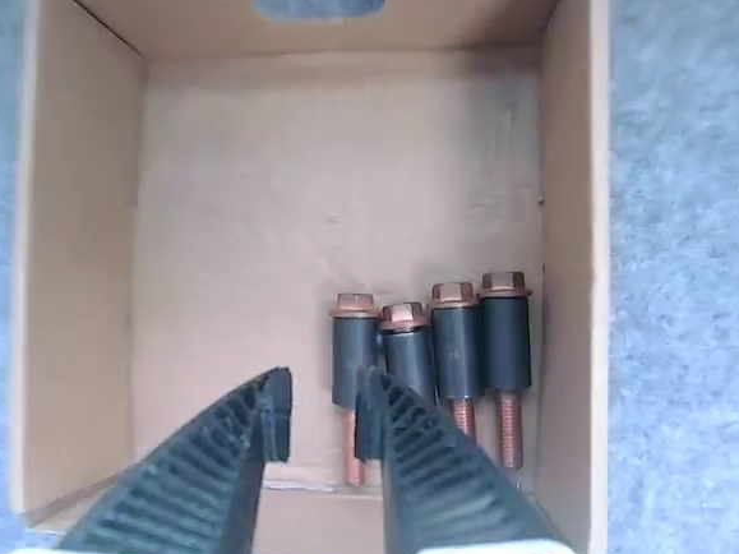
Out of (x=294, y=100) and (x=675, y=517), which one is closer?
(x=675, y=517)

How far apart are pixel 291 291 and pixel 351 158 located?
6.4 cm

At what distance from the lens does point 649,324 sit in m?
0.221

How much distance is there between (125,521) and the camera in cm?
7.6

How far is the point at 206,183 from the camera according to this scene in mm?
264

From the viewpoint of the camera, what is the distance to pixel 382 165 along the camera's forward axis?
249 millimetres

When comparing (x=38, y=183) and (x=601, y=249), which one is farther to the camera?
(x=38, y=183)

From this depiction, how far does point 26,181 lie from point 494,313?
0.177 meters

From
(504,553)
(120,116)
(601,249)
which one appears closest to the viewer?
(504,553)

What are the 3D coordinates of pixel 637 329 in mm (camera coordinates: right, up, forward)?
(103, -20, 222)

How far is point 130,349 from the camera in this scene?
262mm

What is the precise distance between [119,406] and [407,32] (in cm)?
19.8

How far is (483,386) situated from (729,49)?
163 mm

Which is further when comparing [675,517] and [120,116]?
[120,116]

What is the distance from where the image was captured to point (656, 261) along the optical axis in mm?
222

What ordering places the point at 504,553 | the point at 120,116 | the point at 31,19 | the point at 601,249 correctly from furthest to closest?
the point at 120,116, the point at 31,19, the point at 601,249, the point at 504,553

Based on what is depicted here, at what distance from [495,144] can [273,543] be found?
0.176m

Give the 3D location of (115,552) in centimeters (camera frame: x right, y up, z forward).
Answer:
(-3.1, -3.4, 7.1)

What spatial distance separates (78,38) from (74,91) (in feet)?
0.068

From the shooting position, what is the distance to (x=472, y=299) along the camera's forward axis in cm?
22.8

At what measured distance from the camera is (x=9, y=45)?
29.2 centimetres

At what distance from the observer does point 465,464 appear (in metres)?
0.098

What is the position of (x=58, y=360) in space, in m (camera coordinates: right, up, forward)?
(-0.117, -0.031, 0.217)
